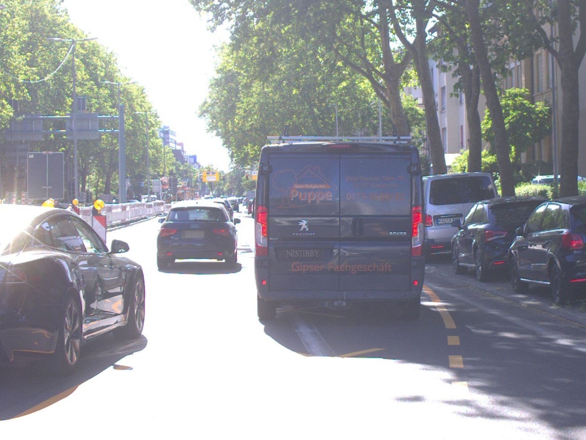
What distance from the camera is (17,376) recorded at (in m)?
10.5

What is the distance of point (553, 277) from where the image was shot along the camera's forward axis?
58.4ft

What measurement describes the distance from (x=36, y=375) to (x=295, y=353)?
311cm

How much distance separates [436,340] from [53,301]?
5174 mm

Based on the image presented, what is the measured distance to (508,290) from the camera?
2049cm

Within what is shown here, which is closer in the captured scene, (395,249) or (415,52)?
(395,249)

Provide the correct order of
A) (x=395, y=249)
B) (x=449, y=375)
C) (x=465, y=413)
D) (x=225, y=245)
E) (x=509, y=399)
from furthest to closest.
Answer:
1. (x=225, y=245)
2. (x=395, y=249)
3. (x=449, y=375)
4. (x=509, y=399)
5. (x=465, y=413)

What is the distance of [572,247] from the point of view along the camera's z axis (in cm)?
1700

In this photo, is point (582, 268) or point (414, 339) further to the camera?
point (582, 268)

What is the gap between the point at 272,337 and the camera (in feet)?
46.9

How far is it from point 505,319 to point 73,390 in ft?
24.1

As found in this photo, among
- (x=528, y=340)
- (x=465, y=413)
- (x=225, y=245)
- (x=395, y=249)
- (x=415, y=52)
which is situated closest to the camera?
(x=465, y=413)

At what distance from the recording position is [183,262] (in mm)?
29654

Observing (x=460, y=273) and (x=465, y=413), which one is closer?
(x=465, y=413)

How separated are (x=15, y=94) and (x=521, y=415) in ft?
234

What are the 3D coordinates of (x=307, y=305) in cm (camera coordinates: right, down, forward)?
(18, 101, 1523)

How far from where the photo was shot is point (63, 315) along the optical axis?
10.5 metres

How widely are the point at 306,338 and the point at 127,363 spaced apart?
112 inches

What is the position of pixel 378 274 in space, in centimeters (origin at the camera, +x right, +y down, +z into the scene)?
(98, 62, 1469)

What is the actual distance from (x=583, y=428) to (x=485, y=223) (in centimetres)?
1485

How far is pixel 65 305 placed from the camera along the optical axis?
10346 millimetres

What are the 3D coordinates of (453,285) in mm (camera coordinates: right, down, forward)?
(2776, 1131, 22106)

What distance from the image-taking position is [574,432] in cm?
828
